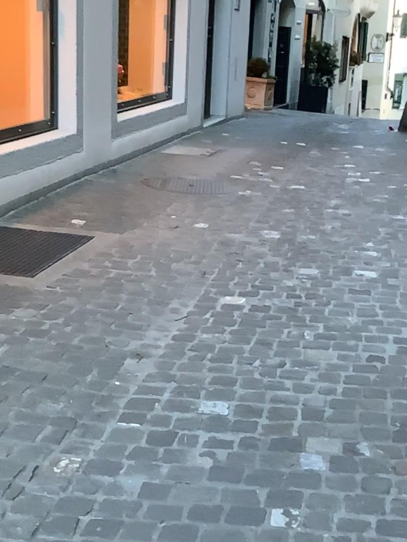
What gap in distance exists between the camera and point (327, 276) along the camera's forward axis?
4.54 metres

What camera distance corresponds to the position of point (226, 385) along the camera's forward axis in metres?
3.20

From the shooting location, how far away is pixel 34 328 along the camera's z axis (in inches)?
146

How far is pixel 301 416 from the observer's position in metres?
2.96

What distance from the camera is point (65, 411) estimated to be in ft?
9.75

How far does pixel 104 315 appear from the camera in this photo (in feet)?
12.8
